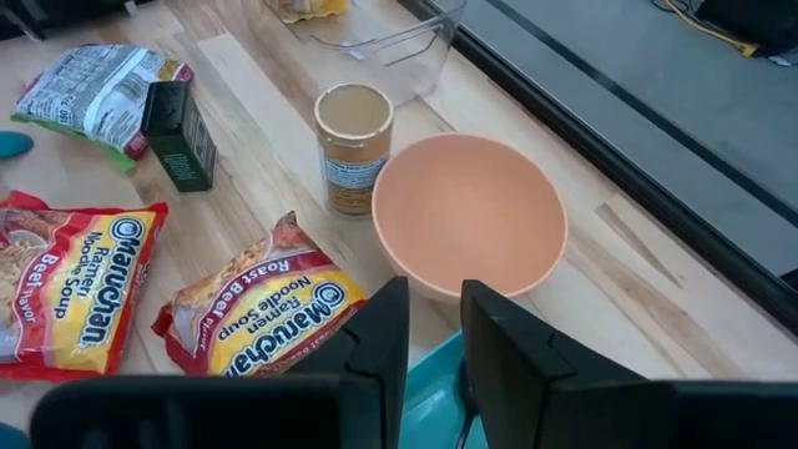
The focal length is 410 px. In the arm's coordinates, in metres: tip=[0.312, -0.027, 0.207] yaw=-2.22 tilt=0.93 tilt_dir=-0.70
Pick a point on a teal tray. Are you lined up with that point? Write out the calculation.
Teal tray: at (433, 415)
Spot straight below the gripper: (392, 415)
Offset right in the picture ≈ 0.029 m
Offset up in the picture ≈ 0.000 m
Picture right, in the arm's axes = (cos(yaw), sin(yaw)) = (cos(-2.22), sin(-2.22)) = (-0.605, -0.797)
Picture up, in the arm's axes = (-sin(yaw), cos(yaw)) = (0.797, -0.605)
Move = offset right × picture right + offset up × picture up = 0.029 × (-0.605, -0.797) + 0.000 × (0.797, -0.605) = (-0.018, -0.023) m
Target = tip + move = (0.312, -0.027) + (-0.018, -0.023) = (0.294, -0.050) m
Length of the move = √((-0.018)² + (-0.023)²) = 0.029 m
Lined up (within 0.02 m)? 0.029 ≥ 0.02, so no
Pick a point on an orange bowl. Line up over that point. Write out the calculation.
Orange bowl: at (469, 211)
Spot straight below the gripper: (392, 415)
Offset right in the picture ≈ 0.067 m
Offset up in the picture ≈ 0.169 m
Picture right, in the arm's axes = (cos(yaw), sin(yaw)) = (cos(-2.22), sin(-2.22)) = (-0.605, -0.797)
Picture up, in the arm's axes = (-sin(yaw), cos(yaw)) = (0.797, -0.605)
Move = offset right × picture right + offset up × picture up = 0.067 × (-0.605, -0.797) + 0.169 × (0.797, -0.605) = (0.094, -0.156) m
Target = tip + move = (0.312, -0.027) + (0.094, -0.156) = (0.406, -0.183) m
Length of the move = √(0.094² + (-0.156)²) = 0.182 m
Lined up before moving (within 0.02 m)? 0.182 ≥ 0.02, so no
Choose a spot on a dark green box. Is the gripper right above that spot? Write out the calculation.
Dark green box: at (172, 125)
Spot straight below the gripper: (392, 415)
Offset right in the picture ≈ -0.179 m
Offset up in the picture ≈ 0.190 m
Picture right, in the arm's axes = (cos(yaw), sin(yaw)) = (cos(-2.22), sin(-2.22)) = (-0.605, -0.797)
Picture up, in the arm's axes = (-sin(yaw), cos(yaw)) = (0.797, -0.605)
Move = offset right × picture right + offset up × picture up = -0.179 × (-0.605, -0.797) + 0.190 × (0.797, -0.605) = (0.260, 0.028) m
Target = tip + move = (0.312, -0.027) + (0.260, 0.028) = (0.572, 0.001) m
Length of the move = √(0.260² + 0.028²) = 0.262 m
Lined up (within 0.02 m)? 0.262 ≥ 0.02, so no
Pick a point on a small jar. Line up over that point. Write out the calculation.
Small jar: at (353, 110)
Spot straight below the gripper: (392, 415)
Offset right in the picture ≈ -0.039 m
Offset up in the picture ≈ 0.195 m
Picture right, in the arm's axes = (cos(yaw), sin(yaw)) = (cos(-2.22), sin(-2.22)) = (-0.605, -0.797)
Picture up, in the arm's axes = (-sin(yaw), cos(yaw)) = (0.797, -0.605)
Move = offset right × picture right + offset up × picture up = -0.039 × (-0.605, -0.797) + 0.195 × (0.797, -0.605) = (0.179, -0.087) m
Target = tip + move = (0.312, -0.027) + (0.179, -0.087) = (0.491, -0.114) m
Length of the move = √(0.179² + (-0.087)²) = 0.199 m
Lined up before moving (within 0.02 m)? 0.199 ≥ 0.02, so no
